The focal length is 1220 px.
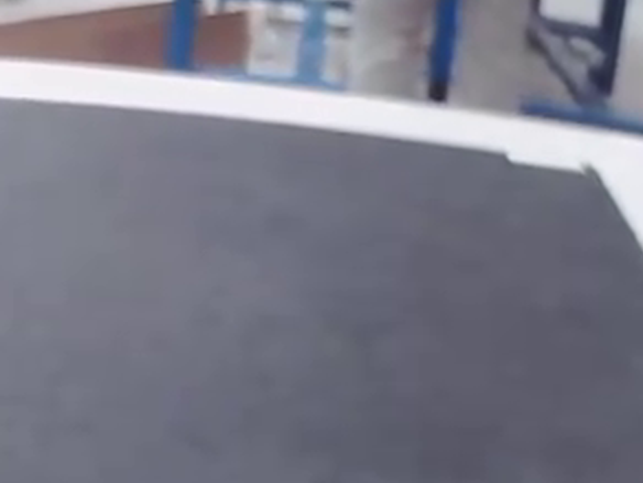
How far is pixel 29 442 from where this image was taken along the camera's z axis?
1.632ft

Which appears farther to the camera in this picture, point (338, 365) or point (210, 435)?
point (338, 365)

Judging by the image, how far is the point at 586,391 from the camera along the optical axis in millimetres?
610

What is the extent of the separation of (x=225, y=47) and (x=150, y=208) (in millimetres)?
2678

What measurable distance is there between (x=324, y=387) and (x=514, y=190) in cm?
37.1

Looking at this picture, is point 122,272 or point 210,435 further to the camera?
point 122,272

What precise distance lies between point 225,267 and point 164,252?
0.039 meters

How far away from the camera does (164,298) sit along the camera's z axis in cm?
64.6

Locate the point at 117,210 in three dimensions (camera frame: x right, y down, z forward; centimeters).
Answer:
(-12.8, -2.0, 76.0)

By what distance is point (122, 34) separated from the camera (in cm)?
317.4

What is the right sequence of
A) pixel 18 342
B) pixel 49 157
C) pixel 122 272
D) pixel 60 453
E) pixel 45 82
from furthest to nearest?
pixel 45 82 → pixel 49 157 → pixel 122 272 → pixel 18 342 → pixel 60 453

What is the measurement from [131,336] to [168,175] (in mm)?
254

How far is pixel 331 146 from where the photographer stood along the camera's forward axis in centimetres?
94.8

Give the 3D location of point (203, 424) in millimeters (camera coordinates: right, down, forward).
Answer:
(-52, 81, 531)

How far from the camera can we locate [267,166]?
881 millimetres

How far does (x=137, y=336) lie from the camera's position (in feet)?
1.975

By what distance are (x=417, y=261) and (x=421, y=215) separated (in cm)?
8.4

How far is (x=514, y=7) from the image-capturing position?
7.894 feet

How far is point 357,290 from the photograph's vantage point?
0.690 meters

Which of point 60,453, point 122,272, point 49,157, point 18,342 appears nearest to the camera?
point 60,453

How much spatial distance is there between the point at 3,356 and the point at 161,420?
92 millimetres

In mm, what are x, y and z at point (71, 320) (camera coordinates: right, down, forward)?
(-127, 40, 608)
